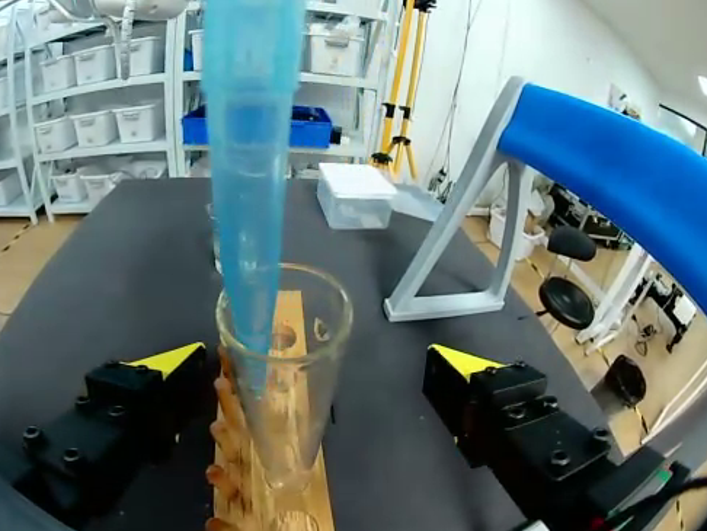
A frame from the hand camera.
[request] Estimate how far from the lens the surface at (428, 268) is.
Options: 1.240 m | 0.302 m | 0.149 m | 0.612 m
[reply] 0.302 m
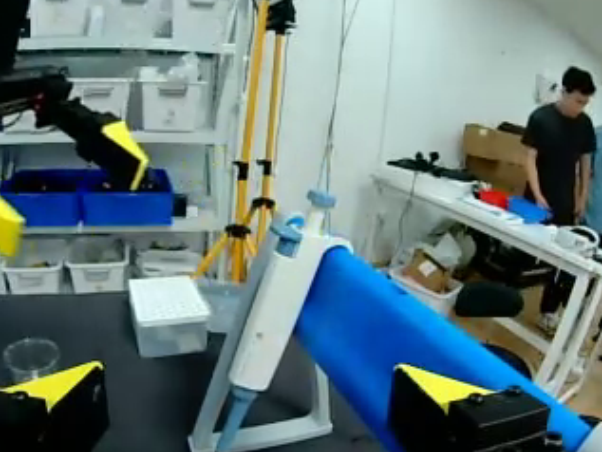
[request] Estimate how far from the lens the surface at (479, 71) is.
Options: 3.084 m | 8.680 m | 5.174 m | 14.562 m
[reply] 3.084 m
